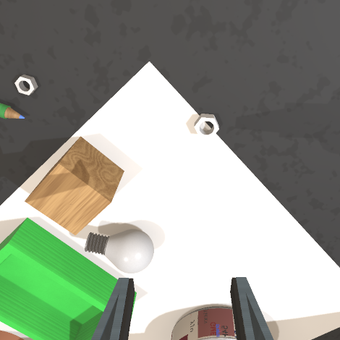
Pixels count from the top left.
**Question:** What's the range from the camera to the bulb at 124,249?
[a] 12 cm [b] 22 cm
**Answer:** [b]

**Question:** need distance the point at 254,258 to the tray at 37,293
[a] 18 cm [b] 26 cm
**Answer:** [a]

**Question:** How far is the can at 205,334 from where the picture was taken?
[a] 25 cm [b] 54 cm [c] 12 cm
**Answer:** [a]

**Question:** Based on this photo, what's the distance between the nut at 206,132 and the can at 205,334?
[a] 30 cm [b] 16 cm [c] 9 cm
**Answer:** [b]

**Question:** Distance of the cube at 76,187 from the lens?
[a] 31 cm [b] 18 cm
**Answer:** [b]

